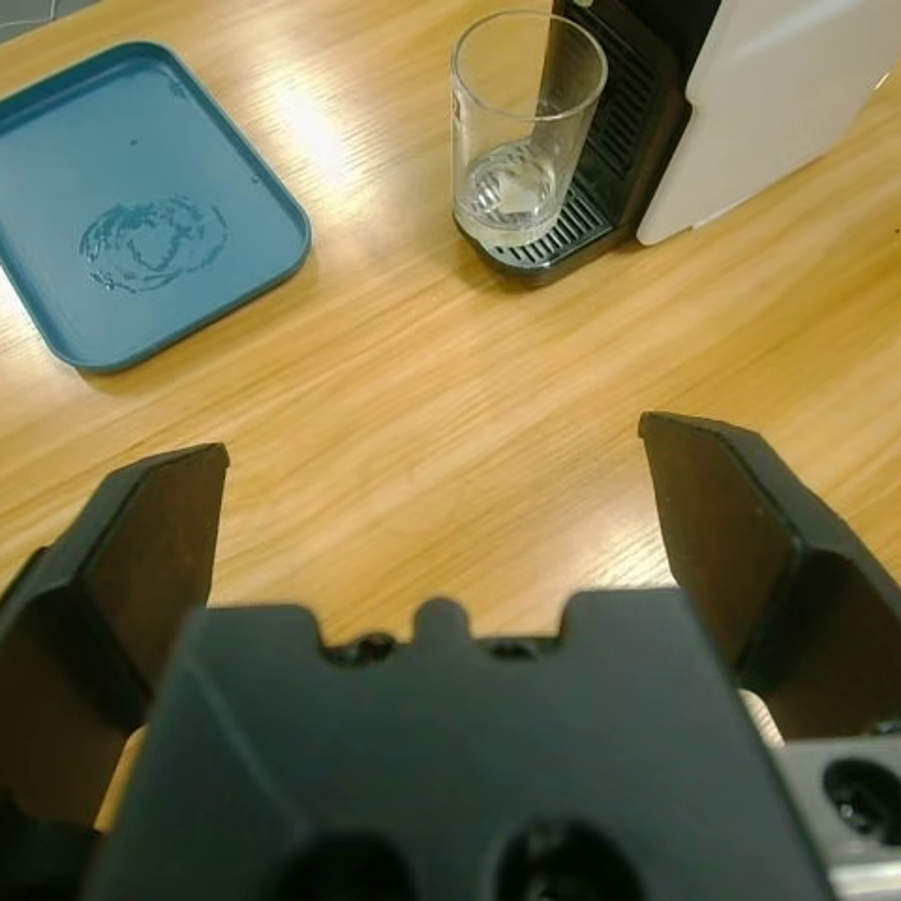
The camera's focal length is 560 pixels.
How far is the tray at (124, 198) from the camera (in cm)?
35.6
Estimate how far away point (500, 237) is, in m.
0.323
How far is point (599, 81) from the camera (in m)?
0.256
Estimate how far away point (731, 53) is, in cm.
23.4
